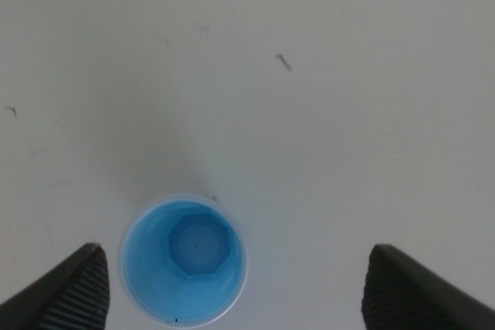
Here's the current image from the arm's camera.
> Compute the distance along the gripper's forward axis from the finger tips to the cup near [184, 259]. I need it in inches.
6.7 in.
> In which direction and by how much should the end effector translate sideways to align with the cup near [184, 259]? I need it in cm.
3.0 cm to the left.
